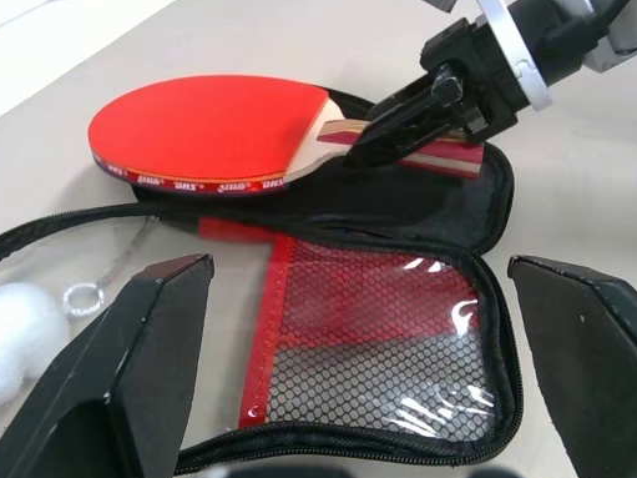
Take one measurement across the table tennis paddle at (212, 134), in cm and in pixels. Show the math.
Actual size ≈ 17.3 cm
Edges: (89, 134), (357, 134)
Size in pixels = 357 − 89 = 268 px
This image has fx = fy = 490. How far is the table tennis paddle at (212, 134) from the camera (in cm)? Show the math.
Distance = focal length × actual size ÷ size in pixels = 490 × 17.3 ÷ 268 = 31.6 cm
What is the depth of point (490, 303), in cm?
24.8
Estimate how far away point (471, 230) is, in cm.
29.4
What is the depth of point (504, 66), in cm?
24.3
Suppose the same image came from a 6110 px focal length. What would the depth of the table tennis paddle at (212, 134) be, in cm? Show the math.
Distance = focal length × actual size ÷ size in pixels = 6110 × 17.3 ÷ 268 = 394.4 cm
